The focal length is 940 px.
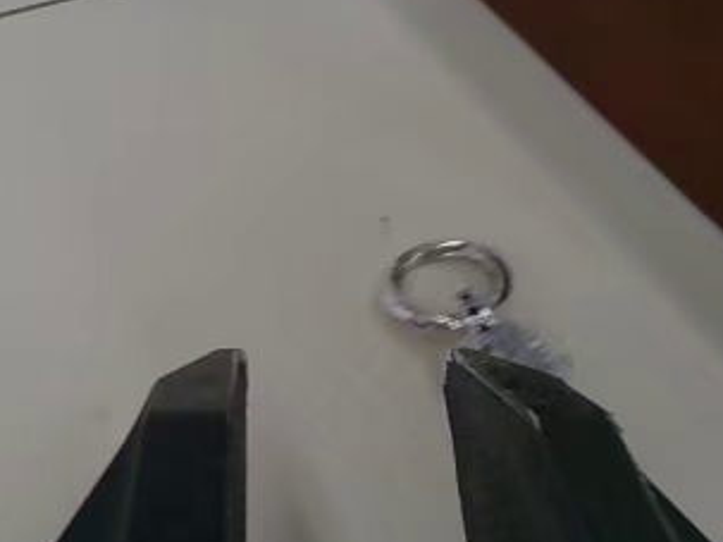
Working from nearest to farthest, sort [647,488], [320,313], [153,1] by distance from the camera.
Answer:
1. [647,488]
2. [320,313]
3. [153,1]

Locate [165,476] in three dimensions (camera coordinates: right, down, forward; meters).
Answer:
(-0.015, 0.015, 0.070)

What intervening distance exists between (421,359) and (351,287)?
1.7cm

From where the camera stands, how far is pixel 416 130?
0.183m

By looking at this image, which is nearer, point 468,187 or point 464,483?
point 464,483

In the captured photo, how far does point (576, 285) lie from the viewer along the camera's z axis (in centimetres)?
16.3

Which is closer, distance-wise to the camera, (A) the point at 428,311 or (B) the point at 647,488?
(B) the point at 647,488

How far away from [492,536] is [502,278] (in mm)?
83

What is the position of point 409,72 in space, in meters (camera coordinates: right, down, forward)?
(0.009, -0.040, 0.193)

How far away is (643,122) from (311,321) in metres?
0.074

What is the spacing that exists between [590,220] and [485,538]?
0.097 m

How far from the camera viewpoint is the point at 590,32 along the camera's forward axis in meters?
0.183

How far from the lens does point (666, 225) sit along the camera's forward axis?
0.569 feet

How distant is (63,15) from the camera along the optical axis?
0.193 metres

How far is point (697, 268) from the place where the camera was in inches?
6.61

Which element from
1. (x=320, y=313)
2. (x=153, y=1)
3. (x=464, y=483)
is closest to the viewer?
(x=464, y=483)

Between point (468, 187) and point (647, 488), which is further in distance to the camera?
point (468, 187)

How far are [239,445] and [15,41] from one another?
139mm

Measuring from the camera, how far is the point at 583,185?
0.178m

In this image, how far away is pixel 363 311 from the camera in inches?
6.08

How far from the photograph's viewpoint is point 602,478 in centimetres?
7.1

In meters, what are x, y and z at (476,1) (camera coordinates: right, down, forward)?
(0.024, -0.059, 0.209)

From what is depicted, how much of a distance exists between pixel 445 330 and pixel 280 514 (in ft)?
0.137
